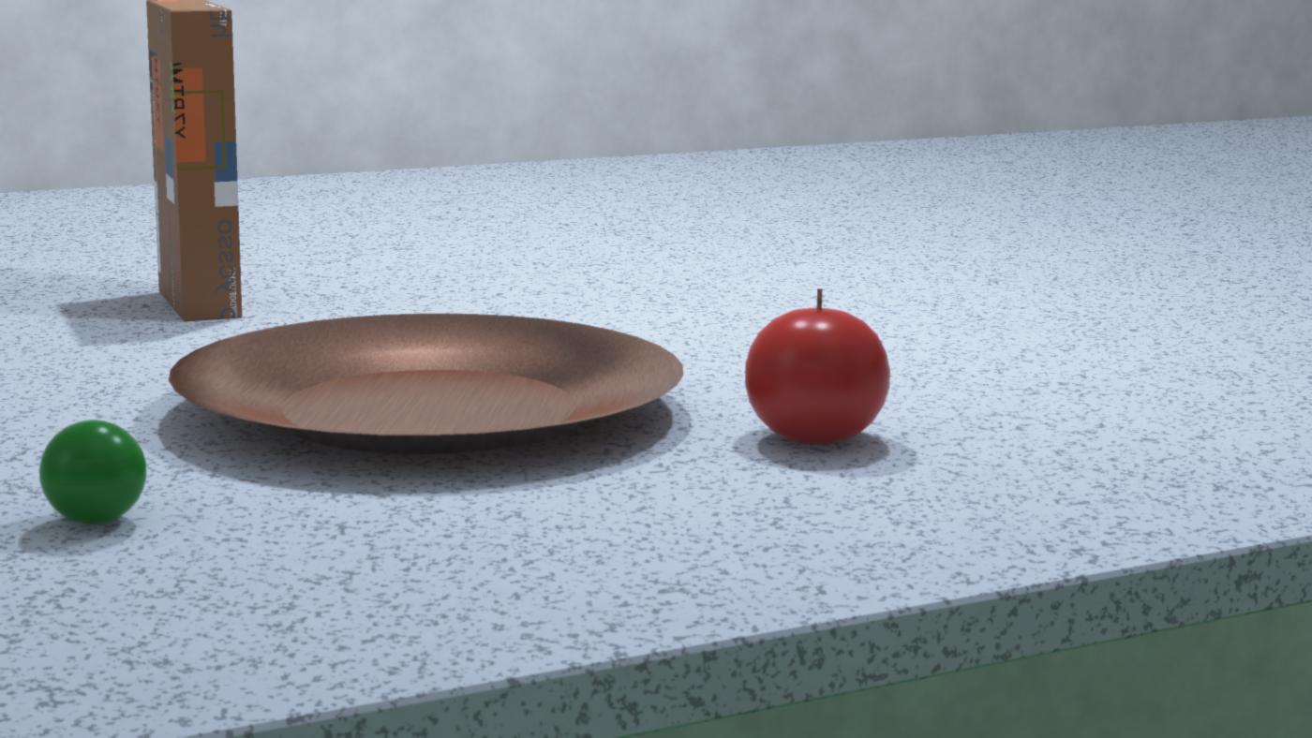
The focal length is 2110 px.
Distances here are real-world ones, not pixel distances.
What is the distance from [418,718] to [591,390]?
1.273 ft

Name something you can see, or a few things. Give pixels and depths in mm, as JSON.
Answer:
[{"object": "plate", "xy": [426, 379], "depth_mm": 1098}]

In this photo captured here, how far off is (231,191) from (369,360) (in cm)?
17.9

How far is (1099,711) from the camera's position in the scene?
93.63 inches

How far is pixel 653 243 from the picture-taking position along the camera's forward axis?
1511 millimetres

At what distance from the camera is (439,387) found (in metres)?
1.083

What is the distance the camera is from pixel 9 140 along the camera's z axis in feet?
5.542

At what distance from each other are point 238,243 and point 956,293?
453mm

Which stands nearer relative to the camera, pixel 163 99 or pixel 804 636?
pixel 804 636

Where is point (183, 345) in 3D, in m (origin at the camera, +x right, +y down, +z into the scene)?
(-0.265, -0.013, 1.185)

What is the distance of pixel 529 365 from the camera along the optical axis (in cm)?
111.6

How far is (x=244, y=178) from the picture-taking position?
1785 mm

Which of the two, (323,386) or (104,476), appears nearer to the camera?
(104,476)

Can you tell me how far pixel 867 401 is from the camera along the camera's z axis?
3.208ft

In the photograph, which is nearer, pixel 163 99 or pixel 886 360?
pixel 886 360

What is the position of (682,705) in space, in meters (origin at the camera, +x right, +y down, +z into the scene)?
(0.009, 0.119, 0.746)

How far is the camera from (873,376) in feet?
3.208

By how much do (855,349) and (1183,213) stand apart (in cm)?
78.2
